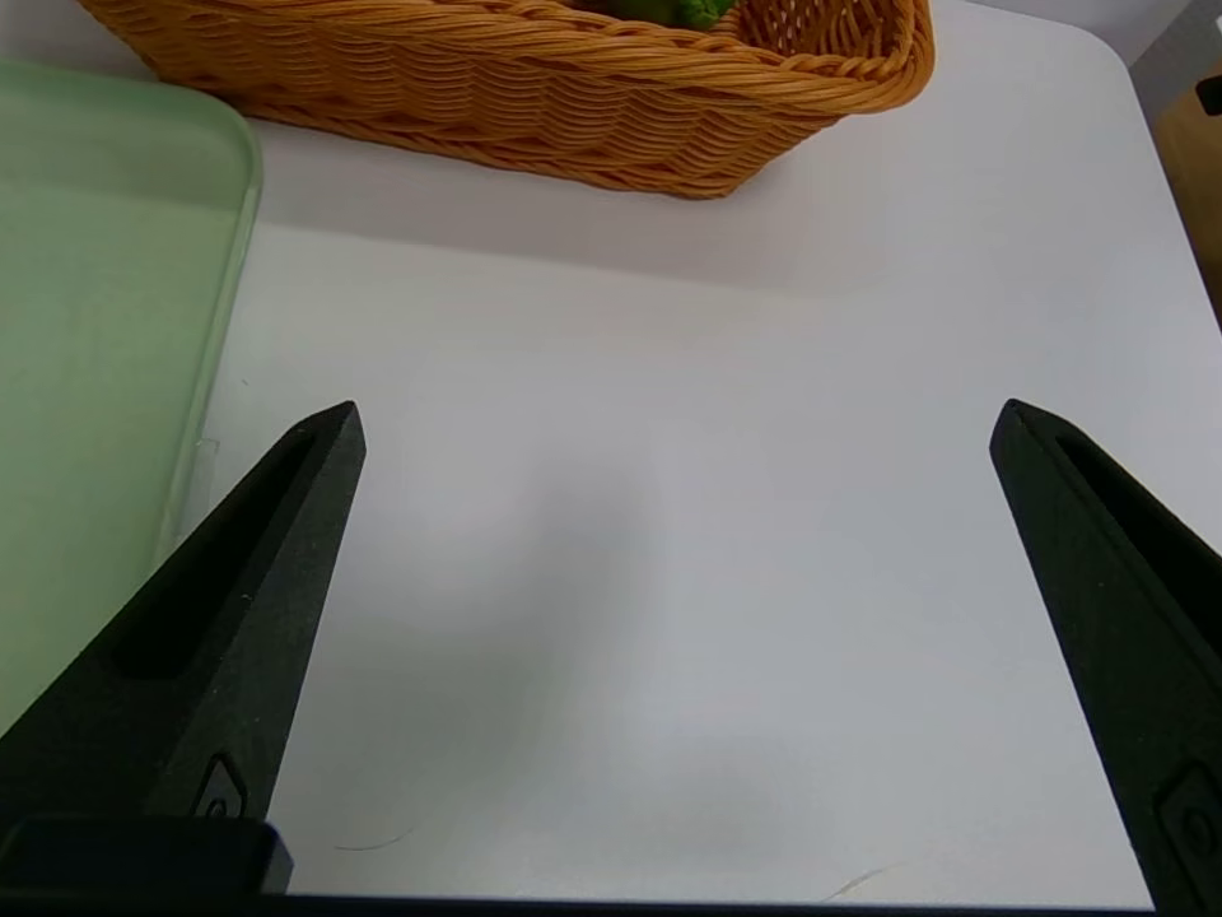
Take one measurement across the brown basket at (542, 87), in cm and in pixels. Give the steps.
Physical span ≈ 23.7 cm
Edges: (223, 98), (910, 98)
Span in the image = 910 - 223 = 687 px
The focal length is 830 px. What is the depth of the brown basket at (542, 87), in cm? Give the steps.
Distance from the camera = focal length · physical span / span in the image = 830 · 23.7 / 687 = 28.6 cm
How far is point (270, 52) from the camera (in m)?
0.266
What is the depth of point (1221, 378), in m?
0.356
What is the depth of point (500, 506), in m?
0.263
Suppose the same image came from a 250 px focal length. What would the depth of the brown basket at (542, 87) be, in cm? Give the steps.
Distance from the camera = focal length · physical span / span in the image = 250 · 23.7 / 687 = 8.6 cm
